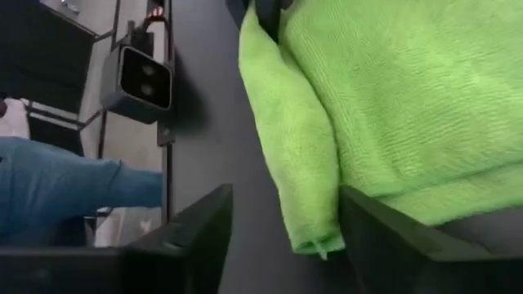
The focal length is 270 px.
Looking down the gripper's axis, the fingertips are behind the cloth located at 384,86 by 0.032 m.
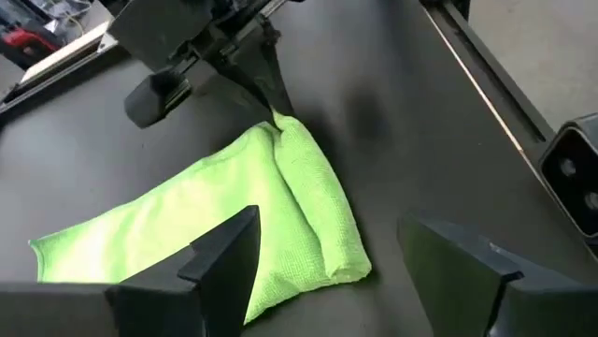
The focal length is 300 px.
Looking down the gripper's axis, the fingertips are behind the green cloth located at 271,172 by 0.133 m.
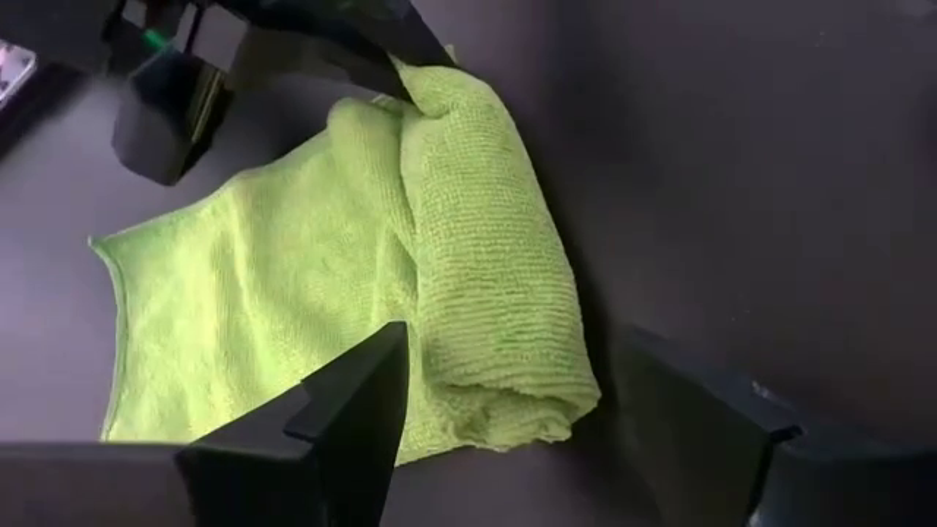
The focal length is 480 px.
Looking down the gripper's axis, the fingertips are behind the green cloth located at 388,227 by 0.069 m.
